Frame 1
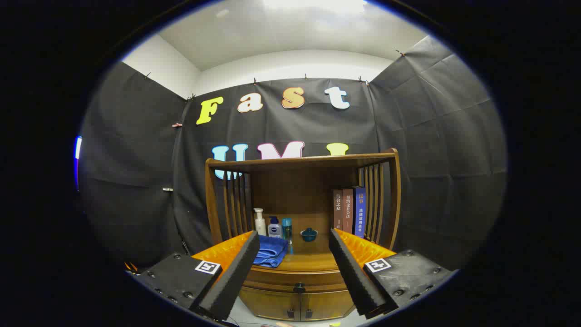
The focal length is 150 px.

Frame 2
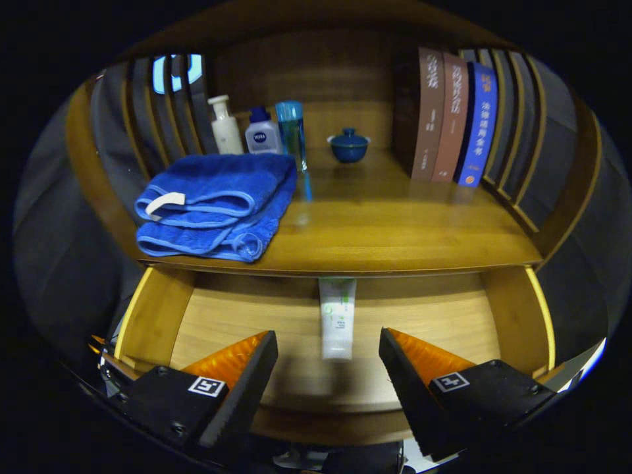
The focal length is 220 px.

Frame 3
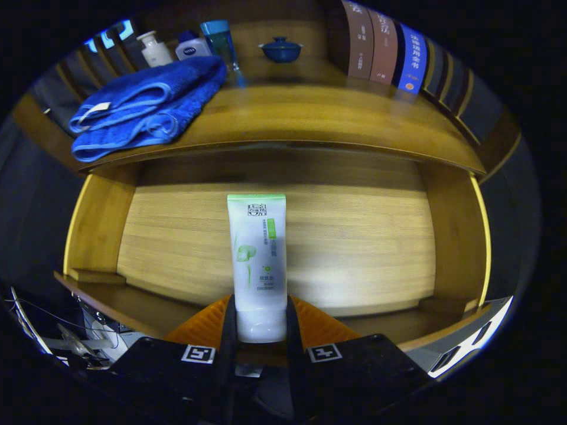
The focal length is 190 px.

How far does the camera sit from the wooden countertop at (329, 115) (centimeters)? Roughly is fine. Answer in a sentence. From the lens, the wooden countertop at (329, 115) is about 15cm away.
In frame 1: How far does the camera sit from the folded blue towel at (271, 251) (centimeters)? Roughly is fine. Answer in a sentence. The estimated depth of the folded blue towel at (271, 251) from the camera is 42cm.
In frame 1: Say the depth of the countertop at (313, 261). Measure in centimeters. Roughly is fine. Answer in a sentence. From the look of it, the countertop at (313, 261) is 42cm from the camera.
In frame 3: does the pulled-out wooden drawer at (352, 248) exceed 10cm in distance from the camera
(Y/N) Y
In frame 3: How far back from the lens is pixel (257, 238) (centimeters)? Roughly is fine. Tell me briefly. The range from the camera to pixel (257, 238) is 12cm.
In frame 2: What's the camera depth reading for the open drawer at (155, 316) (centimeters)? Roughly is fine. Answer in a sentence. The distance from the camera to the open drawer at (155, 316) is 21cm.
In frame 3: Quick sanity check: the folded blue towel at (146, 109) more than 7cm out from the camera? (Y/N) Y
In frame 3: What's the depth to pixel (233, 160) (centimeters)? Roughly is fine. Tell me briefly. Pixel (233, 160) has a depth from the camera of 27cm.
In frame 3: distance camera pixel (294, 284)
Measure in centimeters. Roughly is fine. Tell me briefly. The distance from the camera to pixel (294, 284) is 21cm.
